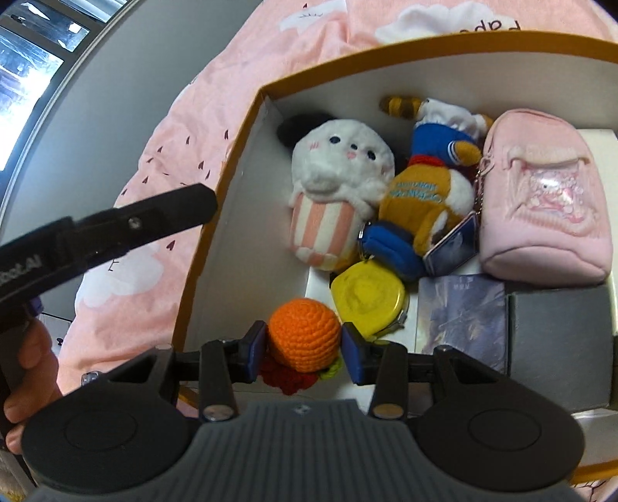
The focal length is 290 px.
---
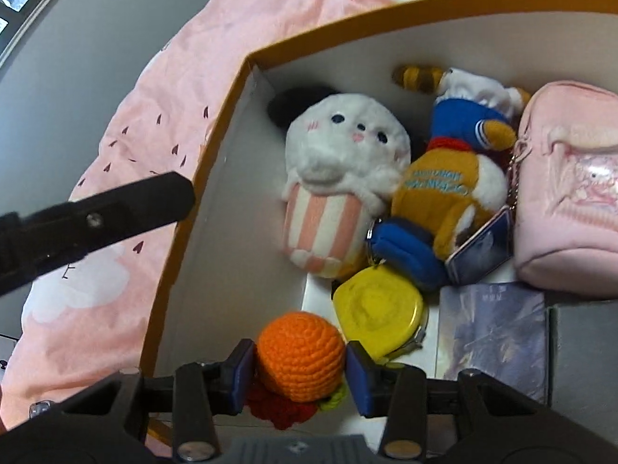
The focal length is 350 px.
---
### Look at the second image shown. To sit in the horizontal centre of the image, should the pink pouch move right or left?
Left

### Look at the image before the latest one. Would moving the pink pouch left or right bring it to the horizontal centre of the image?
Left

